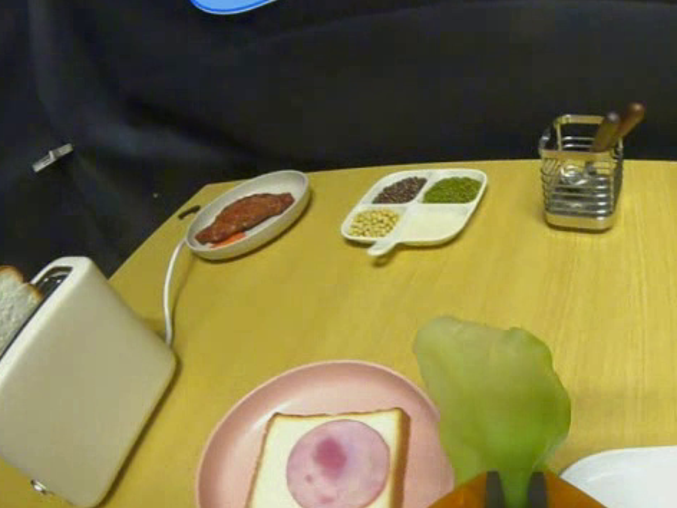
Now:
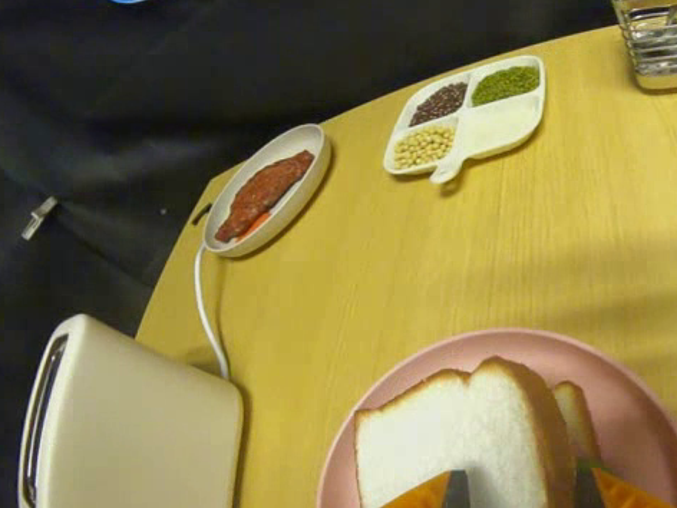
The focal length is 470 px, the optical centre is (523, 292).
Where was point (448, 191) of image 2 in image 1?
[378, 263]
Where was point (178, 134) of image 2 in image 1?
[194, 134]
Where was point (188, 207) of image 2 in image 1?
[178, 201]
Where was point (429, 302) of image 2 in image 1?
[332, 339]
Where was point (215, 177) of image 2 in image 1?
[210, 185]
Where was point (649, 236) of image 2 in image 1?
[496, 332]
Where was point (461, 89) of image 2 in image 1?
[420, 183]
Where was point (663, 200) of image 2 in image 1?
[518, 309]
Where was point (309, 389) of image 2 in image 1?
[224, 376]
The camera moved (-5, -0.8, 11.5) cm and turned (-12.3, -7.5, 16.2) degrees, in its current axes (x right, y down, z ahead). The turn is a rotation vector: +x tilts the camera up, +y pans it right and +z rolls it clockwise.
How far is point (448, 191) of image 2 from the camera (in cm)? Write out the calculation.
In image 1: (378, 263)
Lens distortion: too large to triangulate
Estimated depth ≈ 38.9 cm
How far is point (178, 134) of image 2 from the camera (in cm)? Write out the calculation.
In image 1: (194, 134)
Lens distortion: too large to triangulate
Estimated depth ≈ 61.6 cm
